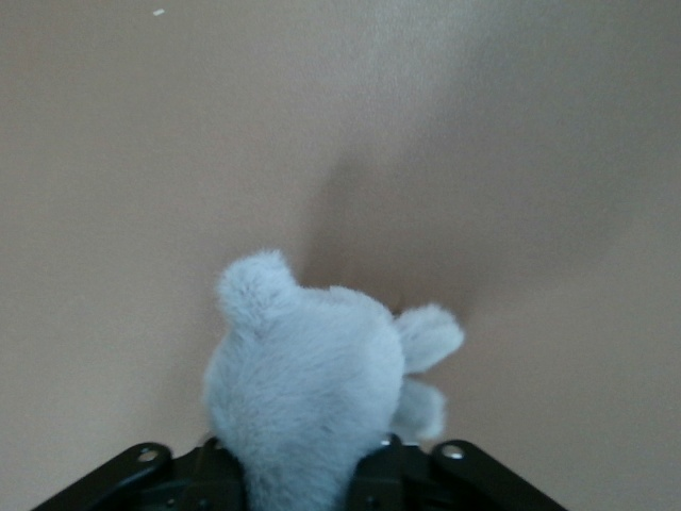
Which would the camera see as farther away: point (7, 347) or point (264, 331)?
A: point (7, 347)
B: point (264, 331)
A
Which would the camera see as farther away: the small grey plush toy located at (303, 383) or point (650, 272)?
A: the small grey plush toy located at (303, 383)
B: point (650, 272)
B
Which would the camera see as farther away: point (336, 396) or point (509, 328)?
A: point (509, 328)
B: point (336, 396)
A
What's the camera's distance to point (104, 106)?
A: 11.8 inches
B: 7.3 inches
B
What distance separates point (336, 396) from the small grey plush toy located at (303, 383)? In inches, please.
0.4 inches
